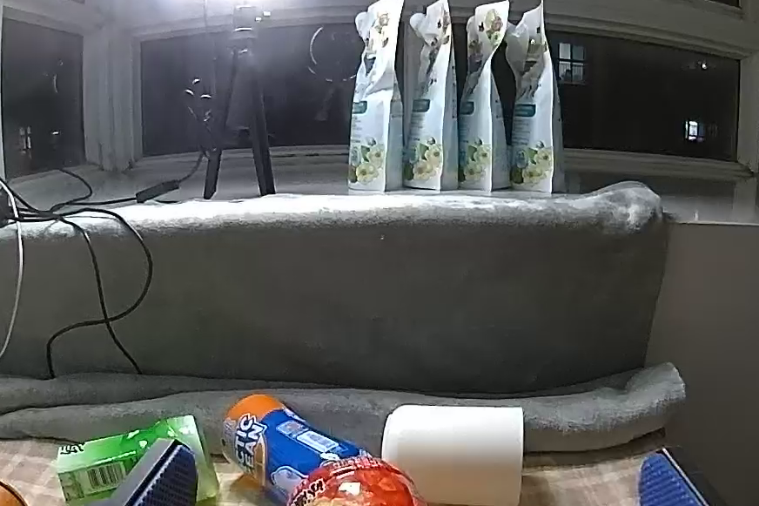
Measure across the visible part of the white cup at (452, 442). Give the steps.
Real span ~ 7.0 cm
Edges: (451, 505), (453, 405)
Span in the image = sqrt((453 - 451)**2 + (505 - 405)**2) = 100 px
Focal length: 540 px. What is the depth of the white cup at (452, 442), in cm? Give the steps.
Depth = focal length * real span / span in the image = 540 * 7.0 / 100 = 37.8 cm
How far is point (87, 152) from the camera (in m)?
1.037
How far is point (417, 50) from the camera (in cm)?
56.5
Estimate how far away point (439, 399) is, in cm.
43.2
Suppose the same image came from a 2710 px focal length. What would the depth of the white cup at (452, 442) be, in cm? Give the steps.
Depth = focal length * real span / span in the image = 2710 * 7.0 / 100 = 189.7 cm
